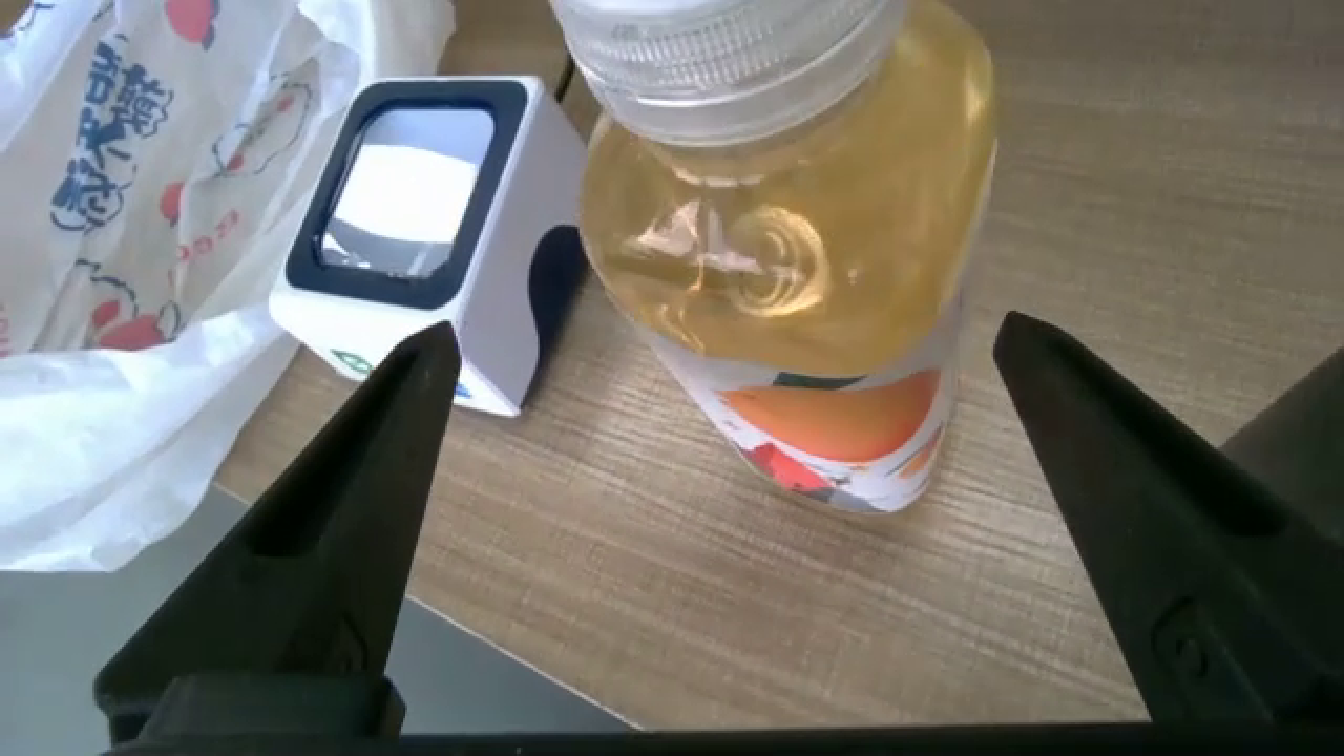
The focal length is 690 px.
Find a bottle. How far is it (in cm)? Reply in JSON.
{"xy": [788, 232], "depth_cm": 8.9}
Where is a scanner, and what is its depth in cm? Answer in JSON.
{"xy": [421, 211], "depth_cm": 24.3}
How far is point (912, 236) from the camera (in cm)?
9.0
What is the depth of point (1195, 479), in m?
0.080
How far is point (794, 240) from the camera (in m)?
0.090
